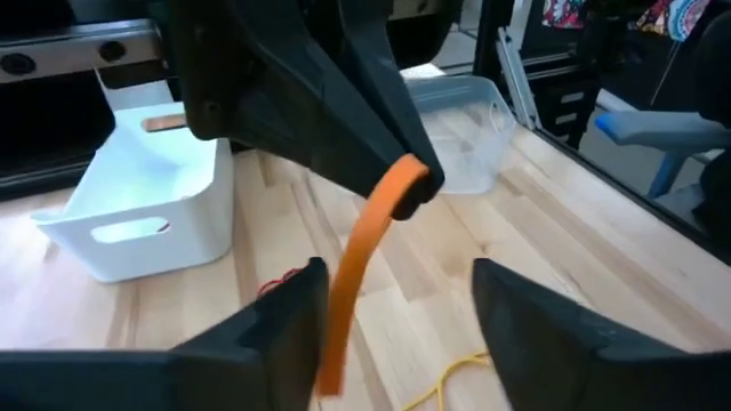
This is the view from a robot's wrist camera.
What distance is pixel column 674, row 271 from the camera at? 0.317 m
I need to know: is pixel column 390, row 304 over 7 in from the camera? yes
